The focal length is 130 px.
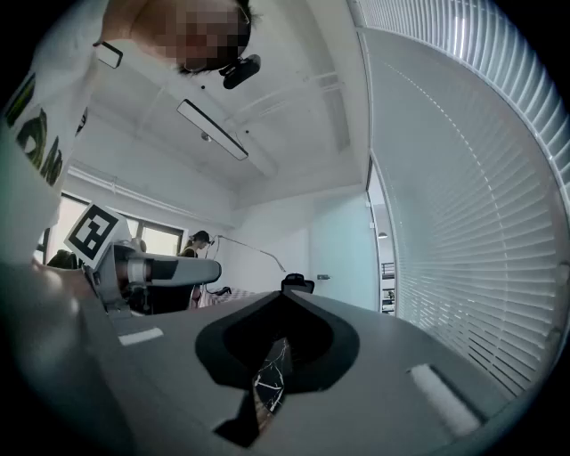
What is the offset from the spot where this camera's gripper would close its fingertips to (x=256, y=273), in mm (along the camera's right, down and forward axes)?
(-577, 972, 2656)

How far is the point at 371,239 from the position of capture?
1947 millimetres

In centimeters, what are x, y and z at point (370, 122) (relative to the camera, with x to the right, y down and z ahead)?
(79.8, -96.4, 94.2)

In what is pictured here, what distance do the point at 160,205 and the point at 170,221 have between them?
1.528 ft

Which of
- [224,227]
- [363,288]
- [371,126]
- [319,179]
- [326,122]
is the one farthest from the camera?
[224,227]

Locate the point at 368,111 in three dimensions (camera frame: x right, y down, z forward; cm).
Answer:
(74.4, -101.4, 86.1)

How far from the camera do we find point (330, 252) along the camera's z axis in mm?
2198

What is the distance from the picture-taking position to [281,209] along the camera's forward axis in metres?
3.001

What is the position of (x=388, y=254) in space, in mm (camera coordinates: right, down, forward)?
(1766, 478, 1920)

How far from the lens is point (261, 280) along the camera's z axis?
2658 millimetres

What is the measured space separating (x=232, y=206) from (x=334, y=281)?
334.0cm

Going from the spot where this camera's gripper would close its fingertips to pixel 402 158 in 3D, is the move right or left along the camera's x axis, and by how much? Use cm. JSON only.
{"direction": "right", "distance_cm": 72.6}

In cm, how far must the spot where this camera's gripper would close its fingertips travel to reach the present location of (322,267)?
226.8

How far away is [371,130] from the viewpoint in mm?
1014

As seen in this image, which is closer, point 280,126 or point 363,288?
point 363,288

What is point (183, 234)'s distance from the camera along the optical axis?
2.784 m

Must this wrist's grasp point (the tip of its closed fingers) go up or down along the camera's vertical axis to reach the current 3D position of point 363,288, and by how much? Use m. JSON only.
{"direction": "down", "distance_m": 0.901}

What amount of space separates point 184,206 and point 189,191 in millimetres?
376

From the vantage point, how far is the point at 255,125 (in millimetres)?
2270

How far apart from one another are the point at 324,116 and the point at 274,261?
2982mm

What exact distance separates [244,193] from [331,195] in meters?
2.490

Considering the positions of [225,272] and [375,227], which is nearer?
[375,227]

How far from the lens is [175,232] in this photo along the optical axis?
2.708 meters

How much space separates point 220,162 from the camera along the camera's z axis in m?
3.069

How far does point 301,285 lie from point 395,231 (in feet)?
4.655

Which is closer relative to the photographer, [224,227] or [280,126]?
[280,126]

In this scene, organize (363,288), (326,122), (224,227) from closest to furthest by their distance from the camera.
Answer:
(363,288), (326,122), (224,227)
